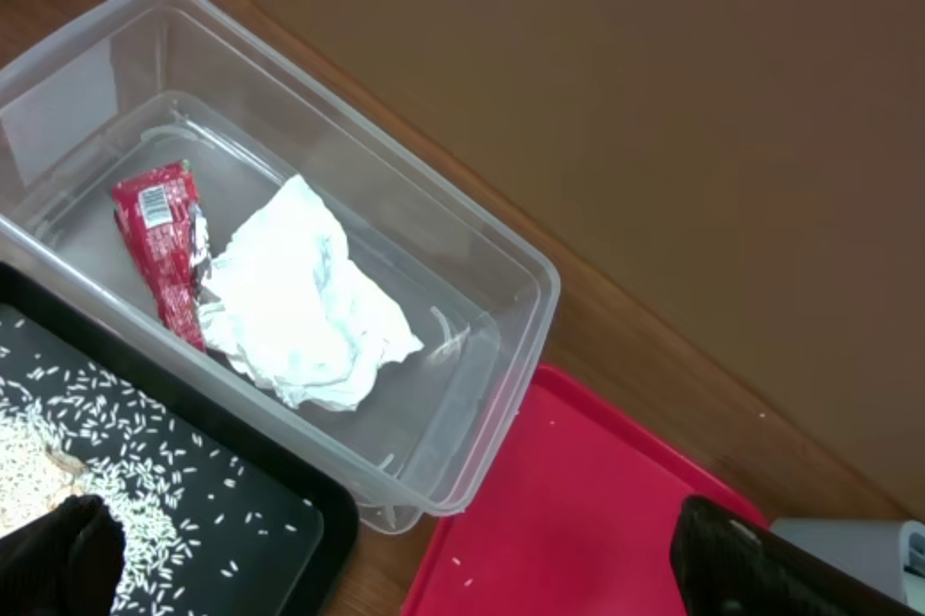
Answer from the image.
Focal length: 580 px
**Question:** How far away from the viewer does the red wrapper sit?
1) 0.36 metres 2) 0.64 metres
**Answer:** 1) 0.36 metres

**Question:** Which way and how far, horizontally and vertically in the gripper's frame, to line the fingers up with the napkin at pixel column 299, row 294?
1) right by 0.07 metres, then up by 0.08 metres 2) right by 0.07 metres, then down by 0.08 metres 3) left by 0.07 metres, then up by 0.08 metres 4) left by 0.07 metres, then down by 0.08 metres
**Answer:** 4) left by 0.07 metres, then down by 0.08 metres

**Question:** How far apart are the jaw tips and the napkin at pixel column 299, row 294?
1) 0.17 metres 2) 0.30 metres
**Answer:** 2) 0.30 metres

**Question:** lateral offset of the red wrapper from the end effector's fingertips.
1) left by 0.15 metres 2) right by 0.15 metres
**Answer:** 1) left by 0.15 metres

